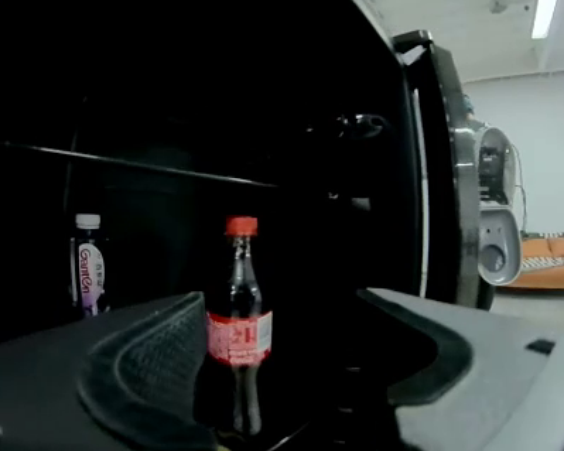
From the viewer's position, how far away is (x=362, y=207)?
228 mm

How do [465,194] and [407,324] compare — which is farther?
[465,194]

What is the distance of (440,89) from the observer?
0.163 metres

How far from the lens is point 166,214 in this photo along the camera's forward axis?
1.028 ft

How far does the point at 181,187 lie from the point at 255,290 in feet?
0.757

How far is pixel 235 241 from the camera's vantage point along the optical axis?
0.194 meters

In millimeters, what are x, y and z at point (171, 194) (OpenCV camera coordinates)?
(-177, -46, 317)

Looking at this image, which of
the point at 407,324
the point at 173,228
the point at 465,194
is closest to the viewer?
the point at 407,324

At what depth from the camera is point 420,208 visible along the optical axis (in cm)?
19.2

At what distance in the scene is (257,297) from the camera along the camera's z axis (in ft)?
0.611

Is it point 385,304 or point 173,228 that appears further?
point 173,228

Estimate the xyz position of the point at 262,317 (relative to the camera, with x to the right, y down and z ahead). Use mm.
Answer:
(-17, 79, 179)

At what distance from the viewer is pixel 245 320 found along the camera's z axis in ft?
0.575

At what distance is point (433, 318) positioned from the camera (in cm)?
5.0

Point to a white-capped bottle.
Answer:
(88, 263)

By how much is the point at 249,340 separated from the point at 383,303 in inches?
5.54

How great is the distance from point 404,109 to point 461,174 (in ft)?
0.295

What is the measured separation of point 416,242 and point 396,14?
2.702 meters

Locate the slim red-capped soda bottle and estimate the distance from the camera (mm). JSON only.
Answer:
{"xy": [239, 313], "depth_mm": 177}
